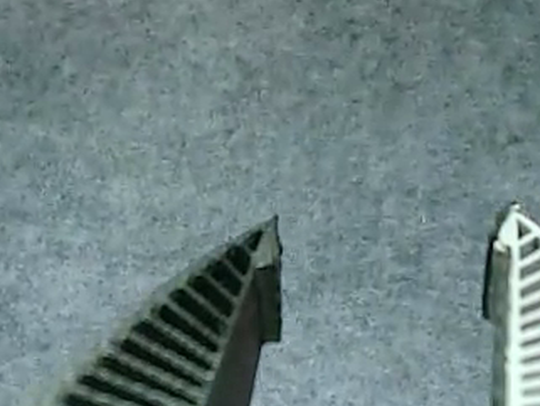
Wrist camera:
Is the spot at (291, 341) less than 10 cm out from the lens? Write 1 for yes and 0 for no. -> 0
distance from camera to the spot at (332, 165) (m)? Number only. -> 0.304
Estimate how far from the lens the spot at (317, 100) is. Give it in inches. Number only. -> 12.2
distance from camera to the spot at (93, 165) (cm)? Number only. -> 32.1
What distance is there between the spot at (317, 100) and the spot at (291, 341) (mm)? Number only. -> 96
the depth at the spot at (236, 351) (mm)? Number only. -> 112
